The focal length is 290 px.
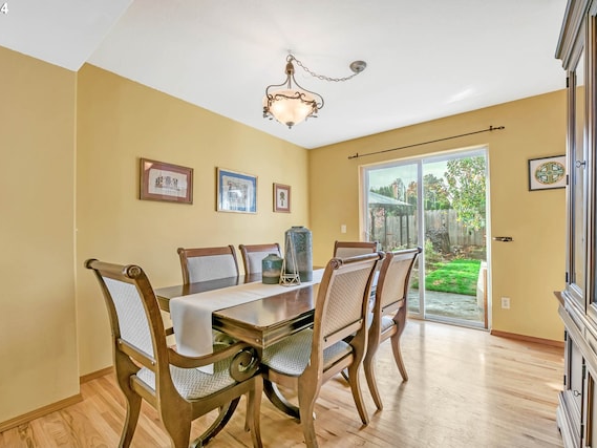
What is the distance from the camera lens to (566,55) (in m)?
1.55

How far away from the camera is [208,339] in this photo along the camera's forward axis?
1335 mm

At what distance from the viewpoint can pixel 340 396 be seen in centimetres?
197

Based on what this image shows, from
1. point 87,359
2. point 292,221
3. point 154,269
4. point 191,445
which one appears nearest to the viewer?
point 191,445

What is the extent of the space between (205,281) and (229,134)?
185 centimetres

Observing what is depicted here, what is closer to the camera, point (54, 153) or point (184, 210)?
point (54, 153)

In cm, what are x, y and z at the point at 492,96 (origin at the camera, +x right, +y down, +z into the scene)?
(189, -125, 280)

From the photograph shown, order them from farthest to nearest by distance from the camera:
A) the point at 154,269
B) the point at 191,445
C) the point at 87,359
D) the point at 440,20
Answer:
the point at 154,269 → the point at 87,359 → the point at 440,20 → the point at 191,445

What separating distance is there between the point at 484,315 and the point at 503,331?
0.29 m

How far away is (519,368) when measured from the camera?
2.30 meters

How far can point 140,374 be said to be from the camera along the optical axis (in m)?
1.31

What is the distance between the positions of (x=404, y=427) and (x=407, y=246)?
93.6 inches

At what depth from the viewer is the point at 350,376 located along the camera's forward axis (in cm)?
163

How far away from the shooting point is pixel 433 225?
3.55m

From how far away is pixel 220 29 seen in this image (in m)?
1.82

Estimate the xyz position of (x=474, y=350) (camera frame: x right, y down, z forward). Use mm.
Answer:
(1616, 1165, 2644)

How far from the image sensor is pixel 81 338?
2.14m

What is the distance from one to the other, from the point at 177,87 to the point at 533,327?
4074 millimetres

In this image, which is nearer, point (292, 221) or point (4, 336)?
point (4, 336)

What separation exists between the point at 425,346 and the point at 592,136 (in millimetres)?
2199

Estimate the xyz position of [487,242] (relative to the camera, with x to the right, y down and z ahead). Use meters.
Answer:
(2.07, 0.21, 3.16)

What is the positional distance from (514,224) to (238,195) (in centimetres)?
295

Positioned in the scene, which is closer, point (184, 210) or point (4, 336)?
point (4, 336)
